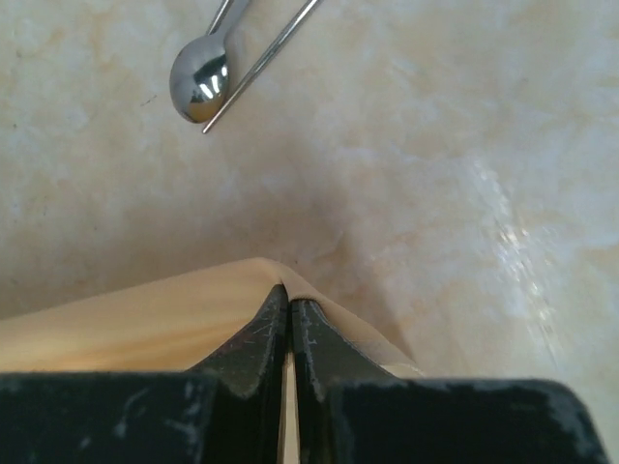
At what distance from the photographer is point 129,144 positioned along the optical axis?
0.269 m

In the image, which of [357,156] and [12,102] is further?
[12,102]

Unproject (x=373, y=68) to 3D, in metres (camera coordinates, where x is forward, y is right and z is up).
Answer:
(0.233, 0.036, 0.091)

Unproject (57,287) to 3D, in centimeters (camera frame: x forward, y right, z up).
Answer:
(29.5, -18.1, -4.0)

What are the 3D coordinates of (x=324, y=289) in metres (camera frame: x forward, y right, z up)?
(0.255, 0.009, -0.035)

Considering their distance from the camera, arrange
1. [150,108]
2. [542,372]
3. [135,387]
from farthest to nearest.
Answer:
1. [150,108]
2. [542,372]
3. [135,387]

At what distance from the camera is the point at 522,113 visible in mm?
222

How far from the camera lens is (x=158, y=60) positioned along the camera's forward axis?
0.258 metres

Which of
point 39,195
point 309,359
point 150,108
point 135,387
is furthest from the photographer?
point 39,195

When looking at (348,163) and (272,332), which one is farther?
(348,163)

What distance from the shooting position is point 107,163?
0.274 m

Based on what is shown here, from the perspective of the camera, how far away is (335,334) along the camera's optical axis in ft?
0.317

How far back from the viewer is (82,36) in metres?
0.266

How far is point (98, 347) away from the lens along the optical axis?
25.7 centimetres

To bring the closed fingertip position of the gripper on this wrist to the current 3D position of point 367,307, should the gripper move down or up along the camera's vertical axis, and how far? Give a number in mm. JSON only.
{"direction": "down", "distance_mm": 24}

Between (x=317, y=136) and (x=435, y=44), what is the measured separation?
0.080 m

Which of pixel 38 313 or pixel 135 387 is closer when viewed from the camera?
pixel 135 387

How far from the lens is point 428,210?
23.7 cm

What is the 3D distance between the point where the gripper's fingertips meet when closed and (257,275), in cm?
9.5

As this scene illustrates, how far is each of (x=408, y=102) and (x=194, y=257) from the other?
0.161 meters

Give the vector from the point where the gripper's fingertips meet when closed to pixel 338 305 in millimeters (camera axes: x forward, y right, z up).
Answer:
(105, 24, -23)

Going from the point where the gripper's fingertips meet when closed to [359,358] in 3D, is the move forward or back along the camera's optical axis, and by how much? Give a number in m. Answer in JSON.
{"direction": "back", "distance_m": 0.065}

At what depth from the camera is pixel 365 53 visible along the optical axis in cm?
23.3

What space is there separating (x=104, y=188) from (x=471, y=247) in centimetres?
23.4

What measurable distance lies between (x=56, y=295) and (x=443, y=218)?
0.884ft

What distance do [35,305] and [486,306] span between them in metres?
0.308

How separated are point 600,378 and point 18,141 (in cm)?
39.5
